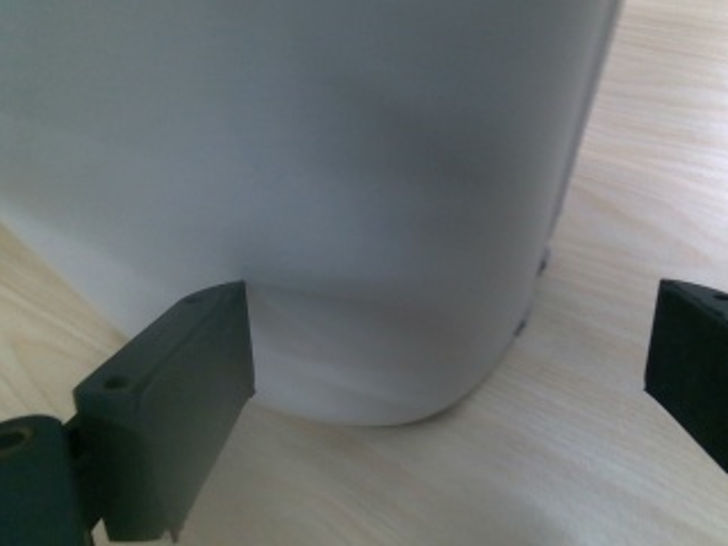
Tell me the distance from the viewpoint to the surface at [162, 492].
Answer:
Approximately 69 mm.
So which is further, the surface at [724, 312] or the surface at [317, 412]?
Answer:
The surface at [317, 412].
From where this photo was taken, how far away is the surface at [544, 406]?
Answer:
Approximately 165 mm.
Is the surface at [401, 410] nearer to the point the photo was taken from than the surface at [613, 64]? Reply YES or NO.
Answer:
YES.
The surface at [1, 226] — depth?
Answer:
Approximately 254 mm.
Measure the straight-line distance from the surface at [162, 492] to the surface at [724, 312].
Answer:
Approximately 90 mm.
